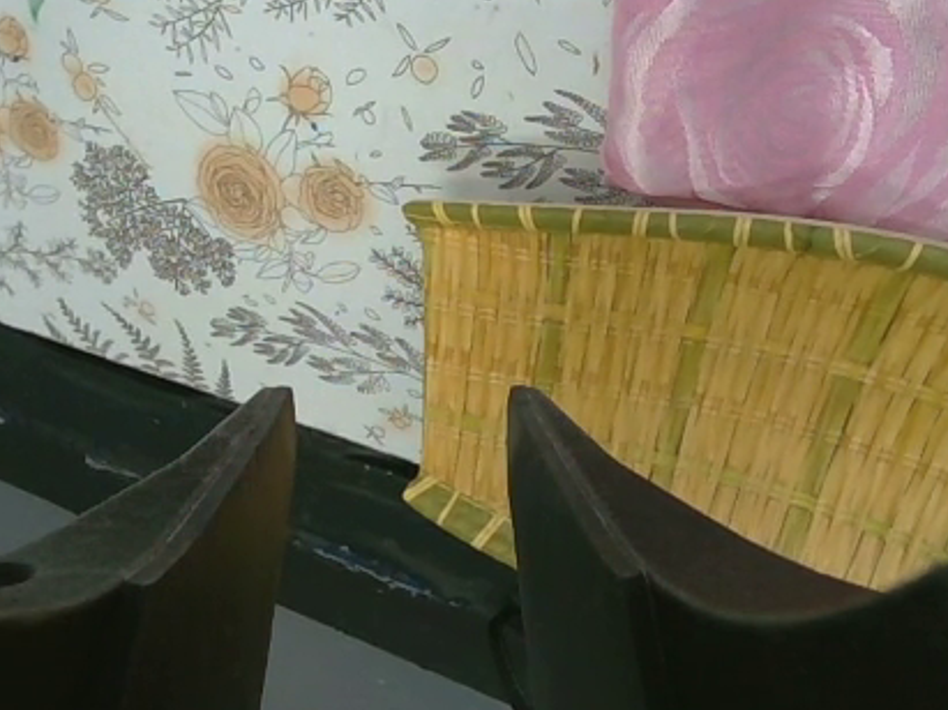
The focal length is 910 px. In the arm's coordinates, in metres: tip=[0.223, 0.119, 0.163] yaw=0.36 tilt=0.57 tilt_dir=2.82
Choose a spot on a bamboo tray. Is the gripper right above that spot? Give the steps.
Bamboo tray: at (884, 404)
Going straight down, the gripper lands at: (610, 155)
Error right in the picture ≈ 0.085 m
Error up in the picture ≈ -0.070 m
Picture right, in the arm's axes = (cos(yaw), sin(yaw)) = (cos(0.36), sin(0.36)) = (0.936, 0.352)
Picture up, in the arm's axes = (-sin(yaw), cos(yaw)) = (-0.352, 0.936)
Move = error right · picture right + error up · picture up = 0.085 · (0.936, 0.352) + (-0.070) · (-0.352, 0.936) = (0.104, -0.036) m
New position = tip + move = (0.223, 0.119) + (0.104, -0.036) = (0.327, 0.083) m
Length of the move = √(0.104² + (-0.036)²) = 0.110 m
Lined up (within 0.02 m)? 0.110 ≥ 0.02, so no
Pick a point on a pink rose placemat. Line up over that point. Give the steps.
Pink rose placemat: at (879, 8)
Going straight down, the gripper lands at: (610, 155)
Error right in the picture ≈ 0.056 m
Error up in the picture ≈ 0.042 m
Picture right, in the arm's axes = (cos(yaw), sin(yaw)) = (cos(0.36), sin(0.36)) = (0.936, 0.352)
Picture up, in the arm's axes = (-sin(yaw), cos(yaw)) = (-0.352, 0.936)
Move = error right · picture right + error up · picture up = 0.056 · (0.936, 0.352) + 0.042 · (-0.352, 0.936) = (0.038, 0.059) m
New position = tip + move = (0.223, 0.119) + (0.038, 0.059) = (0.261, 0.178) m
Length of the move = √(0.038² + 0.059²) = 0.070 m
Lined up before moving (within 0.02 m)? 0.070 ≥ 0.02, so no
